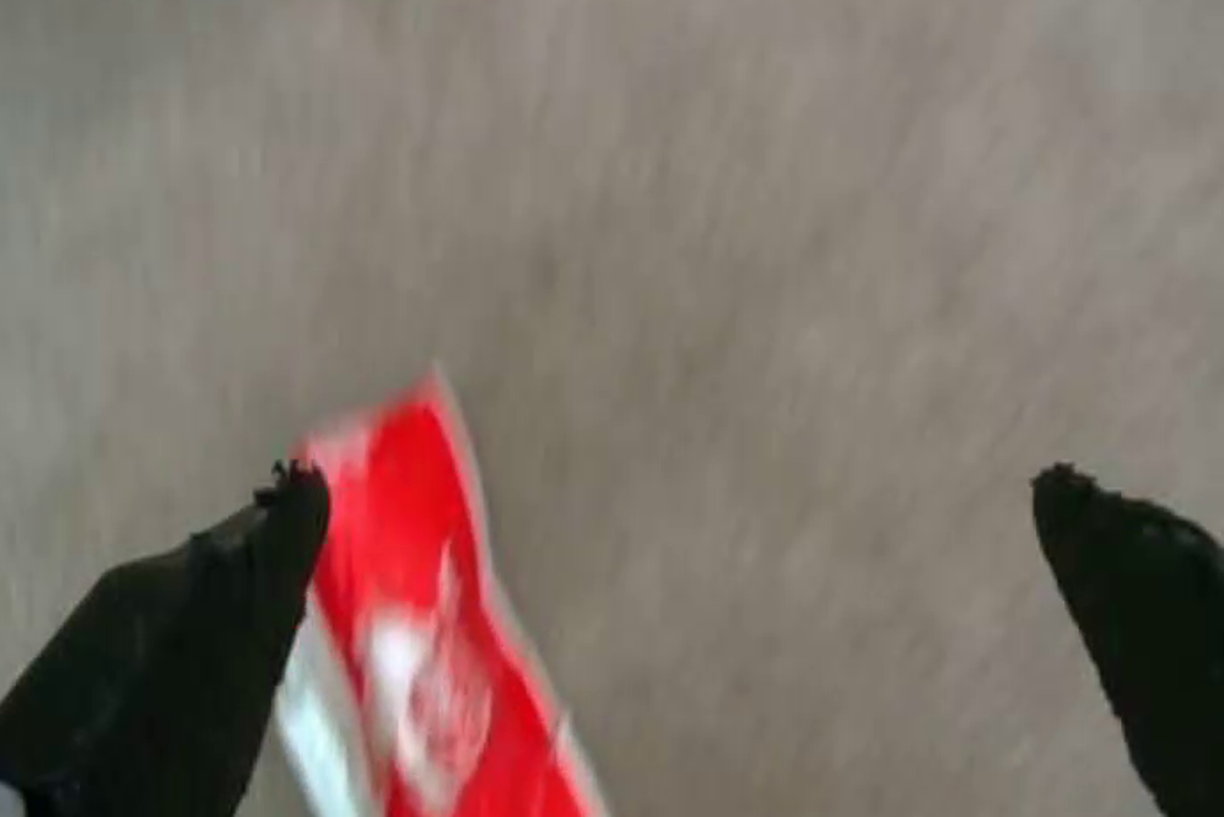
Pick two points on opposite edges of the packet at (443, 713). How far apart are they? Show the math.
True size ≈ 8.8 cm
Opposite edges: (294, 769), (544, 676)
Size in pixels = sqrt((544 - 294)^2 + (769 - 676)^2) = 267 px
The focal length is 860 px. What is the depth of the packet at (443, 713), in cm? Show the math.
Depth = focal length * true size / size in pixels = 860 * 8.8 / 267 = 28.3 cm
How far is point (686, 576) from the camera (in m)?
0.337
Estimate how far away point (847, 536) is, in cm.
34.9
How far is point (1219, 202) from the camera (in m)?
0.410
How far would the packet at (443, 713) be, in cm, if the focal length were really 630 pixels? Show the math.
Depth = focal length * true size / size in pixels = 630 * 8.8 / 267 = 20.8 cm
